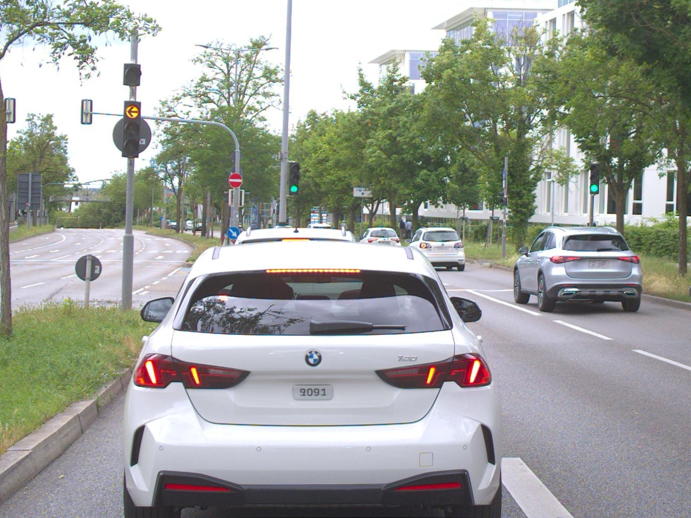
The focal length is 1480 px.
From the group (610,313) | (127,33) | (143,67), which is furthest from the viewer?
(610,313)

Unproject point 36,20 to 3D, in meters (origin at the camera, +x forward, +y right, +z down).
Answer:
(15.23, -3.18, -2.44)

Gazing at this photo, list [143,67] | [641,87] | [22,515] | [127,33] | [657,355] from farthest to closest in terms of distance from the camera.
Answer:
[641,87] > [143,67] > [657,355] > [127,33] > [22,515]

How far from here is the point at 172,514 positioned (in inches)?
260

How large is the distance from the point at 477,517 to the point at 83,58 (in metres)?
9.71

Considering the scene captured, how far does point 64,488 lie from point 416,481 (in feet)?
10.3

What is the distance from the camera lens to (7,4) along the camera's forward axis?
1404 cm

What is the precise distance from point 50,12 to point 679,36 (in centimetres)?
2049

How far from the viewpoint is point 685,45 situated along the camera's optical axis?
3216 cm

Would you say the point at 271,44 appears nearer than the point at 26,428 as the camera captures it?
No

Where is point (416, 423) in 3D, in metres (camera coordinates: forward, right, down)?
(6.56, 0.32, 0.72)

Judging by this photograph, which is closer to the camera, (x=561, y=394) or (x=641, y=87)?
(x=561, y=394)

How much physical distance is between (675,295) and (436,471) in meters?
26.0

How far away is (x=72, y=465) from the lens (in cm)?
970

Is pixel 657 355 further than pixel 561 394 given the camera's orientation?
Yes

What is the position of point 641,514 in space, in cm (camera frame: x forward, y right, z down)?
(819, 164, 140)

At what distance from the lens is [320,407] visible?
6503 mm

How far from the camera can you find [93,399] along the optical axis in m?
12.1

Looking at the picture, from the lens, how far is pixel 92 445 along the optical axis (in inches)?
420

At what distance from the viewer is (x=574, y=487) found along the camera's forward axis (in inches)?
352

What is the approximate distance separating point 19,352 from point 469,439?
8990 millimetres

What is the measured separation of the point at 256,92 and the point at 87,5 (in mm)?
60419

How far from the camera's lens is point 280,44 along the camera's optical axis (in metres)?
78.9
